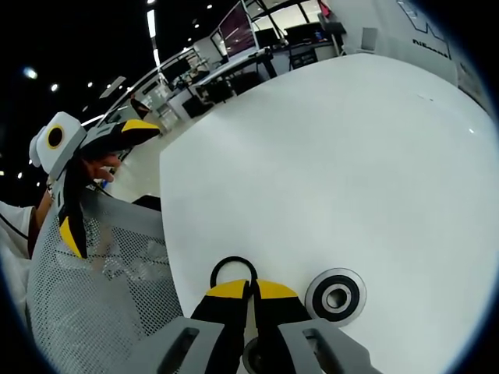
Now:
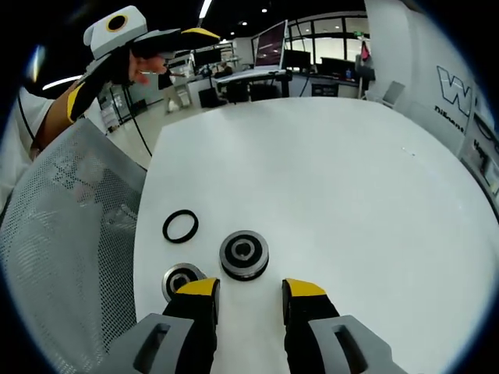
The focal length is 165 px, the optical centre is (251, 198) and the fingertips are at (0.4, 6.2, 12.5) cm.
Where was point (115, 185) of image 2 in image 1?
[130, 242]
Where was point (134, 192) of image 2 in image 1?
[156, 238]
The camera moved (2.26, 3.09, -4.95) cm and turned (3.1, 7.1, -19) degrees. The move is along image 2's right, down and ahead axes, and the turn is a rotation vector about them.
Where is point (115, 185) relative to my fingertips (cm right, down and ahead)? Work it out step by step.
Match in image 1: (130, 242)
Lens distortion: too large to triangulate
Depth ≈ 20.6 cm
Right of the camera ≈ -22.9 cm
Down from the camera ≈ -2.3 cm
Offset = (right, down, depth) − fingertips = (-22.9, -2.3, 20.6) − (0.4, 6.2, 12.5) = (-23.3, -8.5, 8.1) cm
Would the fingertips close on that exact spot? no
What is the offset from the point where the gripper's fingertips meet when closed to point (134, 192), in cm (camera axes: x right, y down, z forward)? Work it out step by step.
Match in image 1: (156, 238)
Lens distortion: too large to triangulate
Depth ≈ 24.3 cm
Right of the camera ≈ -21.1 cm
Down from the camera ≈ -1.1 cm
Offset = (right, down, depth) − fingertips = (-21.1, -1.1, 24.3) − (0.4, 6.2, 12.5) = (-21.5, -7.3, 11.8) cm
Would the fingertips close on that exact spot? no
